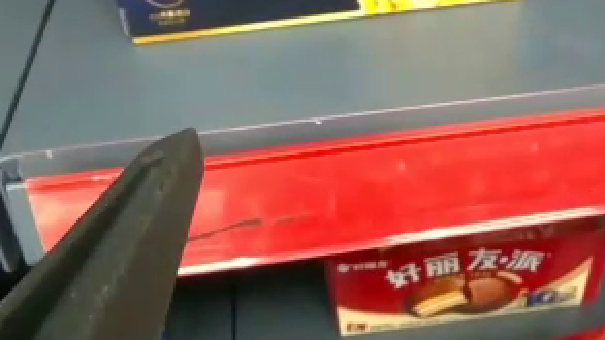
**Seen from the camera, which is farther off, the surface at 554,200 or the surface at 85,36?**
Out of the surface at 554,200 and the surface at 85,36, the one further from the camera is the surface at 85,36.

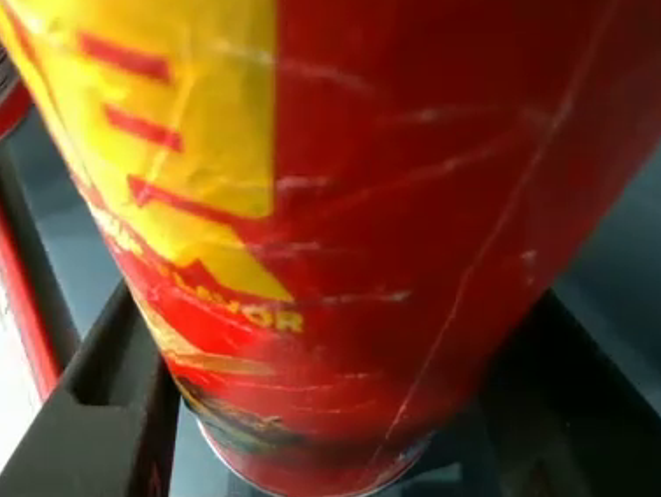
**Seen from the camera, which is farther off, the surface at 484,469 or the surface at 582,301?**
Out of the surface at 484,469 and the surface at 582,301, the one further from the camera is the surface at 582,301.

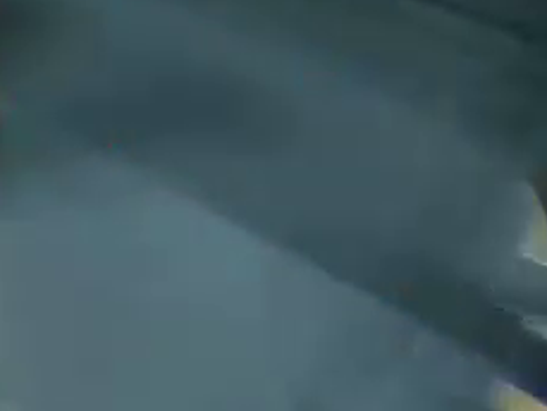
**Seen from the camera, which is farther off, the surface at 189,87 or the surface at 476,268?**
Out of the surface at 189,87 and the surface at 476,268, the one further from the camera is the surface at 189,87.

